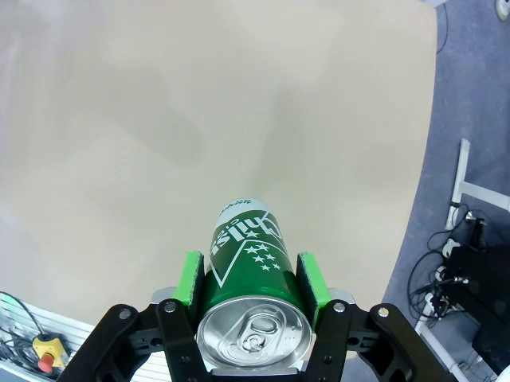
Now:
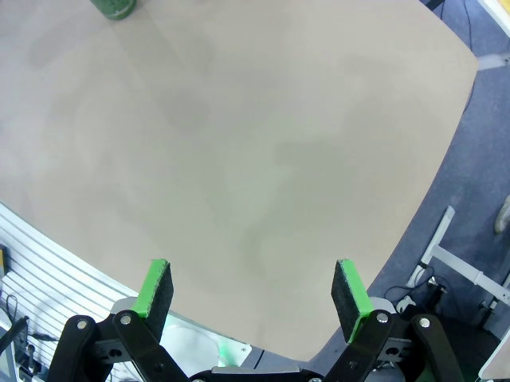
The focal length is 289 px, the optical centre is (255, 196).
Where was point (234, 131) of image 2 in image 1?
[210, 189]
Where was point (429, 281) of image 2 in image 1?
[467, 217]
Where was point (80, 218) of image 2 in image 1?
[112, 302]
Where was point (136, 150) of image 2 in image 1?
[133, 234]
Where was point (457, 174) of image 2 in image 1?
[460, 105]
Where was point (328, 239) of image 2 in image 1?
[334, 252]
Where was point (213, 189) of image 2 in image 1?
[212, 246]
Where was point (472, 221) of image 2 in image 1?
[490, 145]
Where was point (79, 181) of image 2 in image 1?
[98, 274]
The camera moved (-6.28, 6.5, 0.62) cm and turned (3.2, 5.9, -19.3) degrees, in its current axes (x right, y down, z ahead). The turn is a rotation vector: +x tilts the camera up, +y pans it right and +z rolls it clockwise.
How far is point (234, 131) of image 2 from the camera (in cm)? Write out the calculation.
Match in image 1: (210, 189)
Lens distortion: small
With the camera's turn undone = (210, 189) rotated by (-3.2, -5.9, 19.3) degrees = (182, 185)
Parallax in y = 185 - 131 = 54 px
Pixels from centre = 185 - 196 = -11 px
Depth = (focal length * move down - pixels from centre * move ahead) / parallax = (289 * 6.5 - (-11) * 0.62) / 54 = (1878.5 - (-6.82)) / 54 = 1885.32 / 54 = 34.9 cm
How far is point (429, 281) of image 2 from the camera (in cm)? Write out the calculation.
Match in image 1: (467, 217)
Lens distortion: too large to triangulate
Depth by eye ~ 126.9 cm
